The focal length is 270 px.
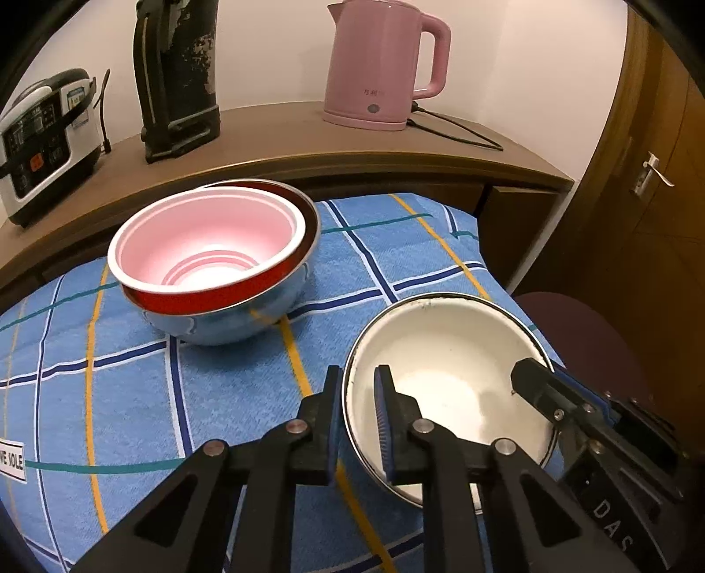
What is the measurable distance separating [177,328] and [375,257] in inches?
6.25

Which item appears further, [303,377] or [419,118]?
[419,118]

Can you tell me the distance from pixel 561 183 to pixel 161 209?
72.6cm

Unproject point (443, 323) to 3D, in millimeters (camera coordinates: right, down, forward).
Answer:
(47, 11, 141)

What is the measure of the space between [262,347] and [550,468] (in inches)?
8.16

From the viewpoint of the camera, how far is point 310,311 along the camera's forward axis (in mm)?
181

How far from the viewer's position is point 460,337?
0.144 meters

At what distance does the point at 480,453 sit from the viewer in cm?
6.7

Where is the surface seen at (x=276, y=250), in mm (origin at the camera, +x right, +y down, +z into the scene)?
(-50, -34, 167)

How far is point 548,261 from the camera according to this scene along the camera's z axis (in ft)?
2.057

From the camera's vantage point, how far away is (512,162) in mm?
379

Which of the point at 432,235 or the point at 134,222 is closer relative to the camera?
the point at 134,222

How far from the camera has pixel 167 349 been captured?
0.480 feet

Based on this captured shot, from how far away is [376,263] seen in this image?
0.714 ft

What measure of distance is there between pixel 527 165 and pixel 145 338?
2.051ft

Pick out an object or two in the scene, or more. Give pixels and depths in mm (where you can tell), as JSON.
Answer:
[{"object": "pink kettle", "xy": [378, 66]}, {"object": "rice cooker", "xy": [39, 146]}, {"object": "shiny steel bowl", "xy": [238, 318], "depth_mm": 114}, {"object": "white enamel bowl", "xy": [445, 396], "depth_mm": 140}, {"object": "wooden counter", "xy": [273, 141], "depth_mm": 276}, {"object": "black flask", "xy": [180, 74]}]

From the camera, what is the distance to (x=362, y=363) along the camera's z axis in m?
0.116

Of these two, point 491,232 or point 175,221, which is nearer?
point 175,221
